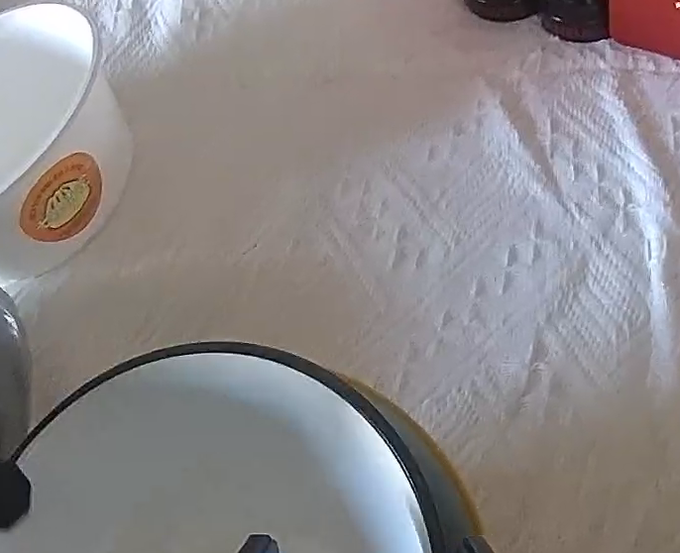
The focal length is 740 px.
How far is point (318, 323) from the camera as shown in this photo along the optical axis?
292 millimetres

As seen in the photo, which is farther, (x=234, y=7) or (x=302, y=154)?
(x=234, y=7)

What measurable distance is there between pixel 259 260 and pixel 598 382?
0.15 meters

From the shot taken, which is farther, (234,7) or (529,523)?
(234,7)

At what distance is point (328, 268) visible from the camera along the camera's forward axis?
1.005 ft

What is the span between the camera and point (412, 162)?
325 millimetres

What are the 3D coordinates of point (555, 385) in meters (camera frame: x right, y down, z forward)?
(0.075, 0.037, 0.250)

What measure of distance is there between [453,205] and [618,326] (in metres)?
0.09

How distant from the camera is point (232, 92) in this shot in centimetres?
37.9

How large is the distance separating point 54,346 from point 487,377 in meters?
0.20

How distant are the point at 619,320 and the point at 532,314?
3.2 centimetres

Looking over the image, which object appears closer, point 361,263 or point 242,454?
point 242,454

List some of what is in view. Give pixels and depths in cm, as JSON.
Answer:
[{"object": "bowl", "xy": [204, 485], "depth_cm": 15.9}]

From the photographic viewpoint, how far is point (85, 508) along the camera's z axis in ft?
0.54

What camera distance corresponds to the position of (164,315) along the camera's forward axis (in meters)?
0.32

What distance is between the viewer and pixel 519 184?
302 mm

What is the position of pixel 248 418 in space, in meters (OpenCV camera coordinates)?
(-0.020, 0.030, 0.154)

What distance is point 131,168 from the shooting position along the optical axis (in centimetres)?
37.5
